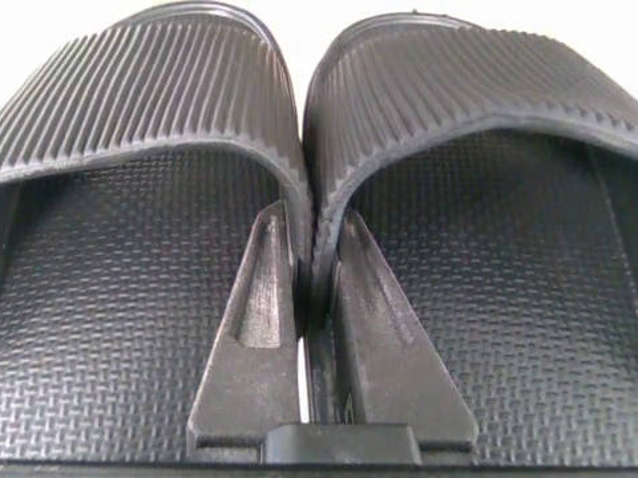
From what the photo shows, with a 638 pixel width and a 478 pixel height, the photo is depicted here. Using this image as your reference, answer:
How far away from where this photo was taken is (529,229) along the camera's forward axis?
0.164m

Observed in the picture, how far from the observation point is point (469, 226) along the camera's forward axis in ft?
0.532

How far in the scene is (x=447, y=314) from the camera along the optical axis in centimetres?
14.8

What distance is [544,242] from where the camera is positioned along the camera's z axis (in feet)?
0.533

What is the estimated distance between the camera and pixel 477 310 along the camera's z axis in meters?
0.150

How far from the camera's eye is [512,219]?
16.5 cm

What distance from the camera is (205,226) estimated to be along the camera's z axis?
15.3 cm
